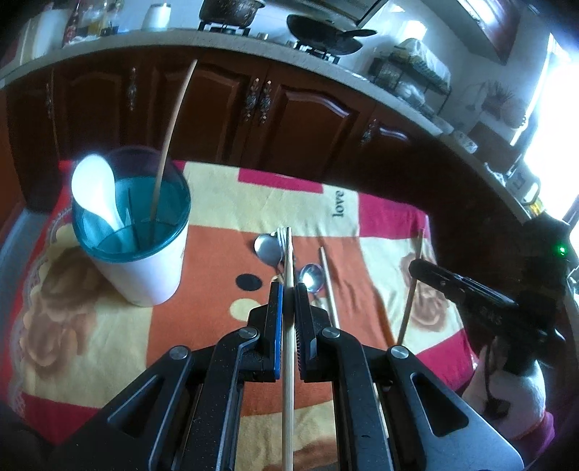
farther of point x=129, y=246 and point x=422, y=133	Point x=422, y=133.
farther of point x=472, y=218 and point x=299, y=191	Point x=472, y=218.
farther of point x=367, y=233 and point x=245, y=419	Point x=367, y=233.
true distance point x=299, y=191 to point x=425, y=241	358 mm.
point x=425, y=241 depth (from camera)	493 mm.
